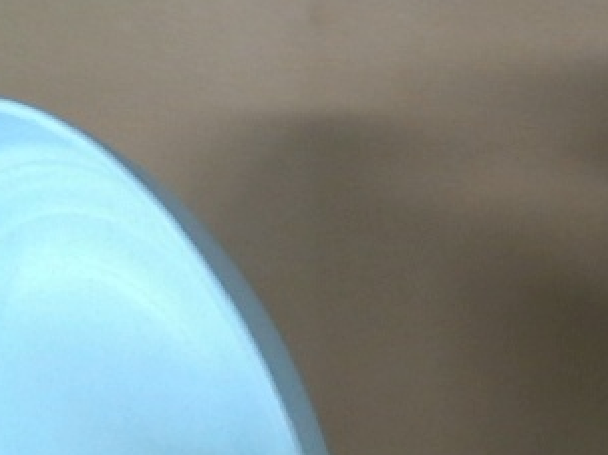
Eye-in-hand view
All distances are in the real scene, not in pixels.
Question: How much distance lies between pixel [65, 278] and pixel [298, 389], point to point? No need to be exact.
Answer: 9 cm

Question: Give the 3D distance separating pixel [484, 337] and pixel [576, 236]. No need to be exact.
Answer: 6 cm

Question: distance camera pixel [63, 347]
No need to be exact.
Answer: 21 cm

Question: What distance is pixel [542, 234] from the camera at? No need to be exact.
Answer: 28 cm

Question: Which is at less depth: pixel [484, 337] or pixel [65, 278]?
Answer: pixel [65, 278]

